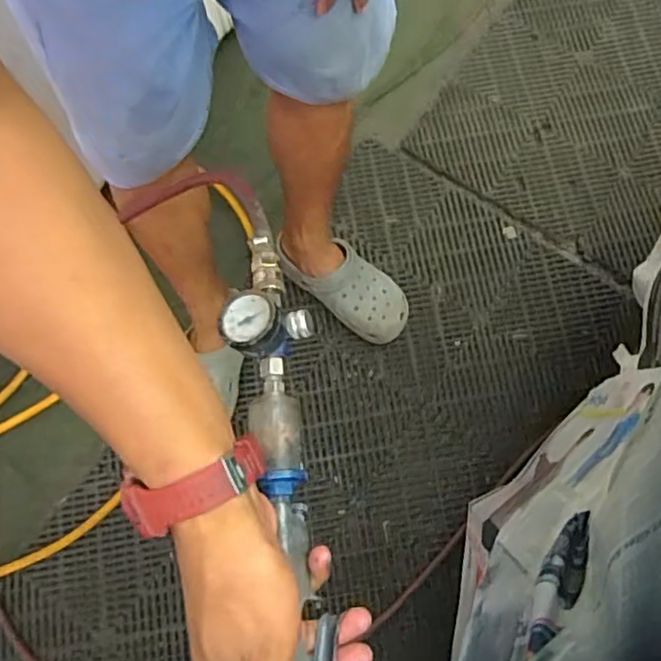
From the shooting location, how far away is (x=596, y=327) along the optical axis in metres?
1.129

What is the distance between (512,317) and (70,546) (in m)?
0.855

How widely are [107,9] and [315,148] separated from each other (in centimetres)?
34.6

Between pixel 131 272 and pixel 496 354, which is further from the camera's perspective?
pixel 496 354

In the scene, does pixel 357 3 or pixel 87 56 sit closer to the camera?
pixel 87 56

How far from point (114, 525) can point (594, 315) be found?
91.1cm

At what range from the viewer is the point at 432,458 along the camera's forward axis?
1.096 metres

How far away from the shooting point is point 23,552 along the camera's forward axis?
107.5 cm

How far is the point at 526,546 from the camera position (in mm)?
672

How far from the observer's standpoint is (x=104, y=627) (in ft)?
3.380

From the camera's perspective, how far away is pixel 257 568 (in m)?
0.335

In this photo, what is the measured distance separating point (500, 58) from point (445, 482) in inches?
35.72

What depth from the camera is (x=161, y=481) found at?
1.109 ft

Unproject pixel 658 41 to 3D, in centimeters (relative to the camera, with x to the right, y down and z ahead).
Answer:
(70.8, -61.6, 132.7)

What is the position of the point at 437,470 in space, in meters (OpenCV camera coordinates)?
(0.191, 0.244, 1.087)

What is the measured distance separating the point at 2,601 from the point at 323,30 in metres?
0.981

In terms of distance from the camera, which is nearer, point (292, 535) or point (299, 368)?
point (292, 535)

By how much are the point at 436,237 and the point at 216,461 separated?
96.3 centimetres

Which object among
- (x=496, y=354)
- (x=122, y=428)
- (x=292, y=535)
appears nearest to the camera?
(x=122, y=428)

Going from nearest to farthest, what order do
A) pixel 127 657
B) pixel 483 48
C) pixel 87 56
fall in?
1. pixel 87 56
2. pixel 127 657
3. pixel 483 48

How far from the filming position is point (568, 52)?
4.391ft

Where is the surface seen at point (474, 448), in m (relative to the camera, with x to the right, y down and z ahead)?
(0.257, 0.208, 1.095)

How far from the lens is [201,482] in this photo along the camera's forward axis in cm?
33.6
